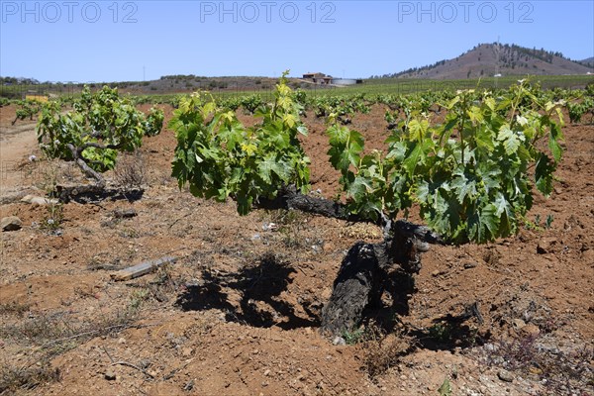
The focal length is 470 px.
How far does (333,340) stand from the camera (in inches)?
157

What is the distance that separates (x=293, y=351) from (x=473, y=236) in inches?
63.8

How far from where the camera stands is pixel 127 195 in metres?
8.98

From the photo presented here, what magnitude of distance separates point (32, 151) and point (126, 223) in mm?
9103

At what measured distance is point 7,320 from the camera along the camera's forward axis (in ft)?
15.0

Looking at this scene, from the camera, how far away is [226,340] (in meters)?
3.81

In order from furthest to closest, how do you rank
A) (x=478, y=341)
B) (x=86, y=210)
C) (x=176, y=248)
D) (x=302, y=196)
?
(x=86, y=210) > (x=176, y=248) > (x=302, y=196) > (x=478, y=341)

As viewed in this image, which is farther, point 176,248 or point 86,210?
point 86,210

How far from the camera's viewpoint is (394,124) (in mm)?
16875

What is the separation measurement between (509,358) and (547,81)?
73545 mm

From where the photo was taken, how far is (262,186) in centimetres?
437

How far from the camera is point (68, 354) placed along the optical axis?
3699mm

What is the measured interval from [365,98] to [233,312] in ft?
99.7

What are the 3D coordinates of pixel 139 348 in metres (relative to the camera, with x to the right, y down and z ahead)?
(-1.30, 1.24, 3.91)

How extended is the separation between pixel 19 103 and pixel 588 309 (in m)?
35.6

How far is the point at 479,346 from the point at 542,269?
1.48 metres

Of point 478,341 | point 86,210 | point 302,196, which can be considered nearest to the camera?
point 478,341

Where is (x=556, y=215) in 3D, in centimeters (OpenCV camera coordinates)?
(374, 25, 682)

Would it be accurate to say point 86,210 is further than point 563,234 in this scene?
Yes

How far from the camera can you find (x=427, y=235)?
4.72 m

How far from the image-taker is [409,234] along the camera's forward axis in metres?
4.75

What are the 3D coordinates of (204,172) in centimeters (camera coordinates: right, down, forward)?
(-87, -24, 447)

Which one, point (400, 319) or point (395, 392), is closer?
point (395, 392)
